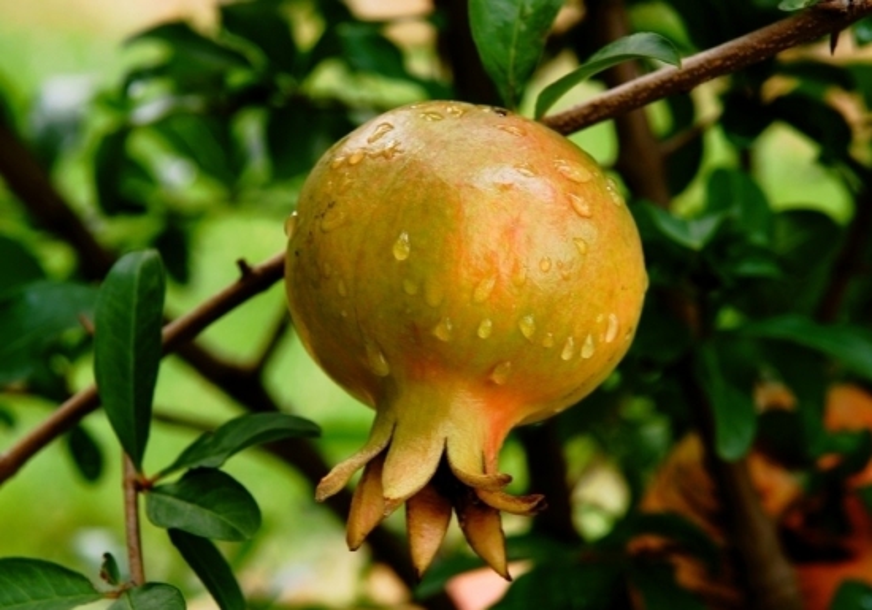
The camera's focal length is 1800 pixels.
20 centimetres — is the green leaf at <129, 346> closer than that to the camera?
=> No
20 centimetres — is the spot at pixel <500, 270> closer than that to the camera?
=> No
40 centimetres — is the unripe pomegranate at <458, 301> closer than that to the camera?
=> Yes
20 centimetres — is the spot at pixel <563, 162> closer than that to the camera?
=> No
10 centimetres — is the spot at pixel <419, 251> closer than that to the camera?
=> No
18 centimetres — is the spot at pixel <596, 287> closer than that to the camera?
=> No
